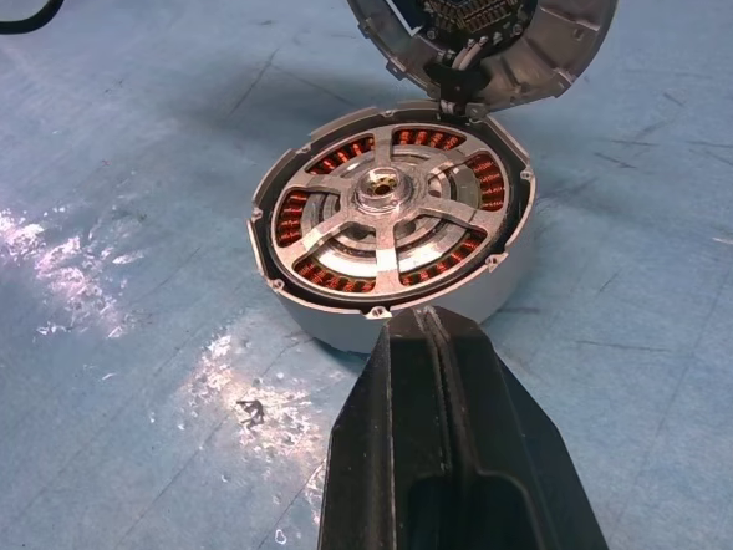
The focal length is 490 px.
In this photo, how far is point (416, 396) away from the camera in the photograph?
0.07 m

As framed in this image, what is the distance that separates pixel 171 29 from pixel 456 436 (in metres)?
0.39

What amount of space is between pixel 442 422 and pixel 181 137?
0.25 m

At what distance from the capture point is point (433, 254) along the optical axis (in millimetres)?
148

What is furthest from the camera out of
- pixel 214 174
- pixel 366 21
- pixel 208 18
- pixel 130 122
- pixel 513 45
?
pixel 208 18

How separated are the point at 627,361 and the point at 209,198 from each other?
18.3cm

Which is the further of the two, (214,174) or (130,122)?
(130,122)

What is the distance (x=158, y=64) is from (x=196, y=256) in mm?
195

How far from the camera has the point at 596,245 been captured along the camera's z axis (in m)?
0.17

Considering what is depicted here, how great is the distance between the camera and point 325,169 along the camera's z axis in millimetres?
185

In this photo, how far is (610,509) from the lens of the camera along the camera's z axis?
0.409 feet

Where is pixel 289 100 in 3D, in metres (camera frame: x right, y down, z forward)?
(-0.042, -0.095, 0.266)

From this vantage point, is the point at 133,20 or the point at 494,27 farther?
the point at 133,20

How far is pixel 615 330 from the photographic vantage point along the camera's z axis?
15.0 cm

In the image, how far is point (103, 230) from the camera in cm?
23.4

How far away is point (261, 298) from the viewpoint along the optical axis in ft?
0.61

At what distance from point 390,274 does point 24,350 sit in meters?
0.16

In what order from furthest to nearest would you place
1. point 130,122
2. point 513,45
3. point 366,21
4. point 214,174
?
point 130,122 → point 214,174 → point 366,21 → point 513,45

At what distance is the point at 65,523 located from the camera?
0.497 feet

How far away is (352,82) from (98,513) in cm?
22.1

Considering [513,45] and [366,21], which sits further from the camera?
[366,21]

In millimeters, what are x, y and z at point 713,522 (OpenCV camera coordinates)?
(84, 60, 119)

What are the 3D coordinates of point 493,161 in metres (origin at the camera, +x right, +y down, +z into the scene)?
(0.042, -0.038, 0.164)
